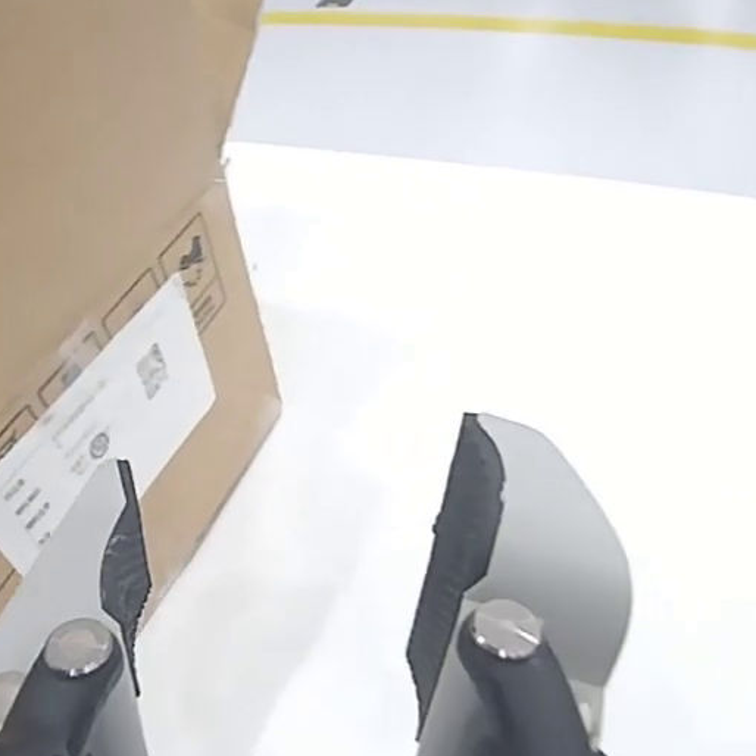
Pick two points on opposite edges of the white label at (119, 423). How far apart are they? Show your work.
Actual size ~ 12.2 cm
Edges: (1, 552), (199, 336)
Size in the image = sqrt((199 - 1)**2 + (552 - 336)**2) = 293 px
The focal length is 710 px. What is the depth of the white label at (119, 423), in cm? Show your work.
Distance from the camera = focal length * actual size / size in the image = 710 * 12.2 / 293 = 29.6 cm
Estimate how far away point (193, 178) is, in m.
0.270
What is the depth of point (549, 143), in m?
1.634
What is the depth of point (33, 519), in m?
0.259
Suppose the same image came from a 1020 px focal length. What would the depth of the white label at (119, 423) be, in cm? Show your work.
Distance from the camera = focal length * actual size / size in the image = 1020 * 12.2 / 293 = 42.5 cm
